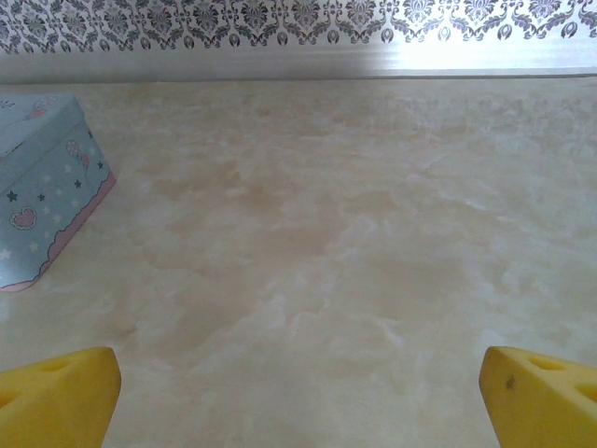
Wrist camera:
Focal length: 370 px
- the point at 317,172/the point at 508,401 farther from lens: the point at 317,172
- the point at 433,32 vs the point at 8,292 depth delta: 15.5 cm
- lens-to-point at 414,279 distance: 21.4 cm
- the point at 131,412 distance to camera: 17.2 cm
